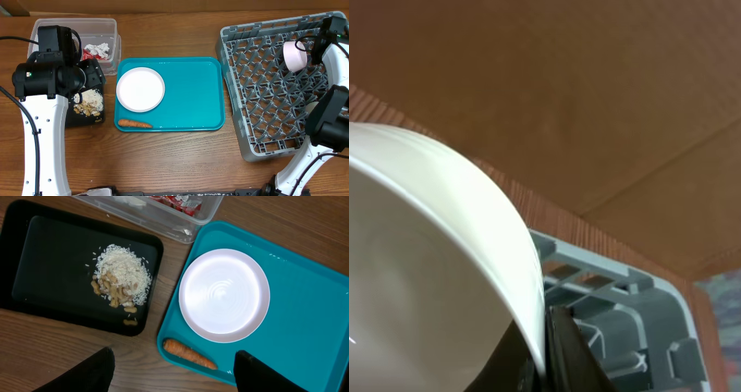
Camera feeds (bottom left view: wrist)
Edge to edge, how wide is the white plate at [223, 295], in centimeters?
About 18.5 centimeters
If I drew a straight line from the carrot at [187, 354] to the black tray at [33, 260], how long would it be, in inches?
About 13.6 inches
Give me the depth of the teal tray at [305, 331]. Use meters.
About 0.392 meters
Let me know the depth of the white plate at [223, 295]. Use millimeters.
About 369 millimeters
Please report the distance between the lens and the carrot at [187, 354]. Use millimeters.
About 343 millimeters
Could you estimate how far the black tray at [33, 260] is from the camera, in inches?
About 13.2 inches
